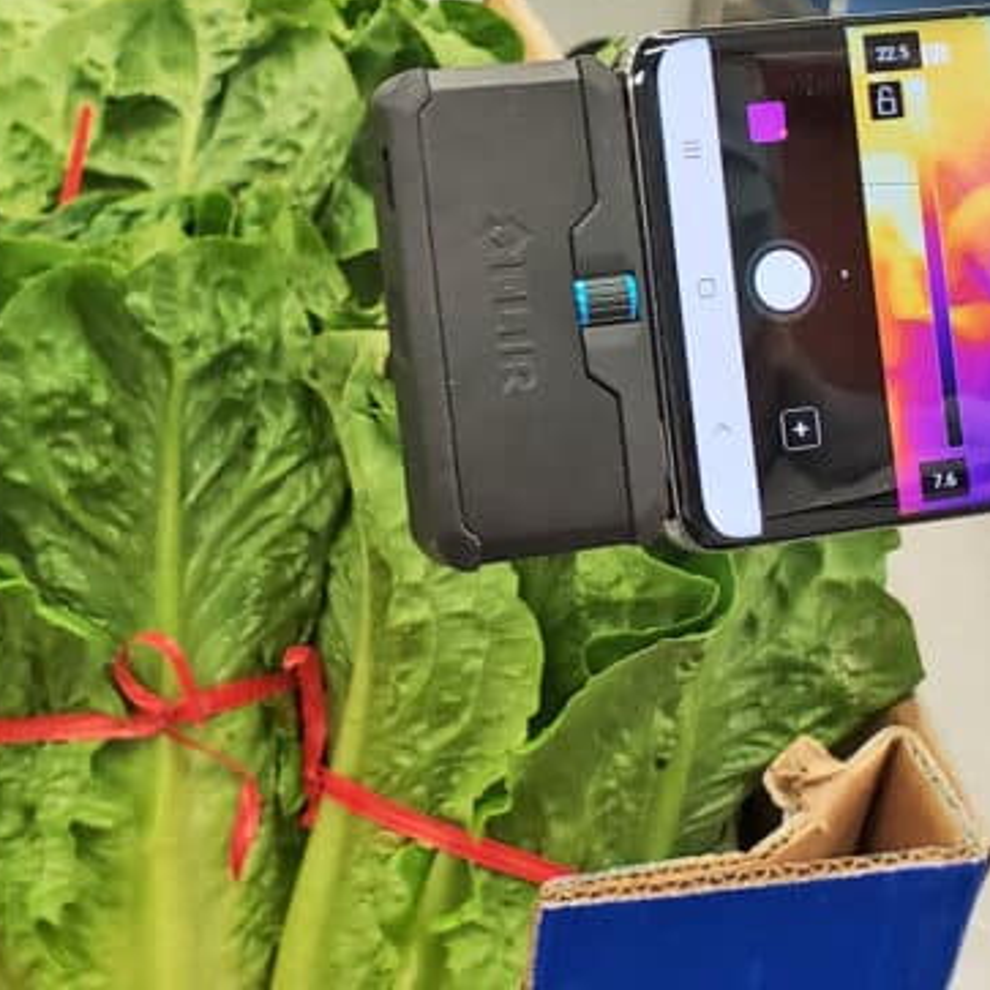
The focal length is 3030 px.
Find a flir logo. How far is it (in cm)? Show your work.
Location: (511, 304)
Edge pixels: (503, 216), (519, 394)
Span in the image = sqrt((519 - 503)^2 + (394 - 216)^2) = 179 px
Physical span ≈ 2.5 cm
Depth = focal length * physical span / span in the image = 3030 * 2.5 / 179 = 42.3 cm
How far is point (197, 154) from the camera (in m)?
0.582
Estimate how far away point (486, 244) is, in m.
0.431
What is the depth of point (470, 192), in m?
0.431
